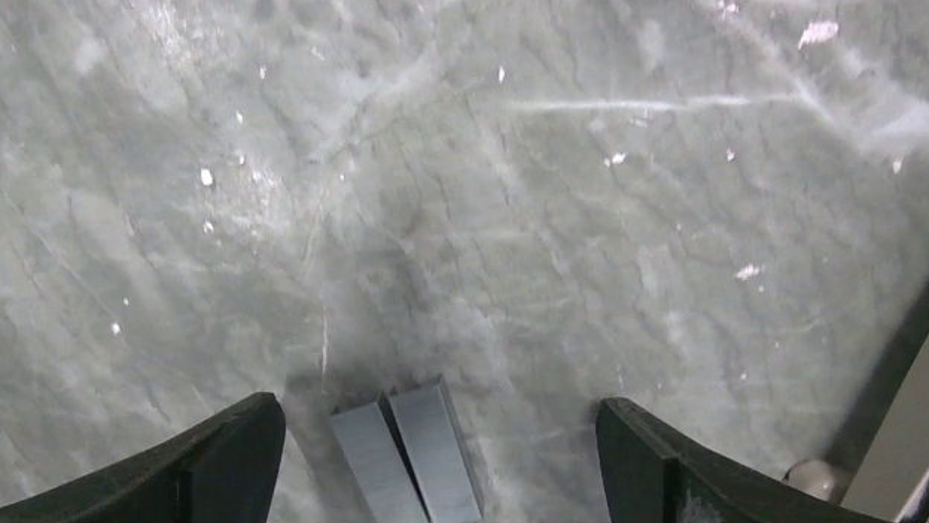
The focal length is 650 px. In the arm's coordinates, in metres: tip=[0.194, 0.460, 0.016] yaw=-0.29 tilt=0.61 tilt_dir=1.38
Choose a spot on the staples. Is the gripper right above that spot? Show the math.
Staples: pixel (436, 447)
Where the gripper would land: (439, 408)
Gap right in the picture ≈ 0.000 m
Gap up in the picture ≈ -0.009 m
Picture right, in the arm's axes = (cos(yaw), sin(yaw)) = (cos(-0.29), sin(-0.29)) = (0.958, -0.286)
Picture up, in the arm's axes = (-sin(yaw), cos(yaw)) = (0.286, 0.958)
Move = gap right · picture right + gap up · picture up = 0.000 · (0.958, -0.286) + (-0.009) · (0.286, 0.958) = (-0.003, -0.009) m
Goal = tip + move = (0.194, 0.460) + (-0.003, -0.009) = (0.191, 0.451) m
Length of the move = √((-0.003)² + (-0.009)²) = 0.009 m
Lined up (within 0.02 m)? 0.009 < 0.02, so yes
